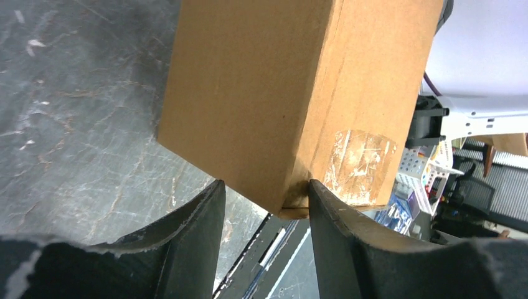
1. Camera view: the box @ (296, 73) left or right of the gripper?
right
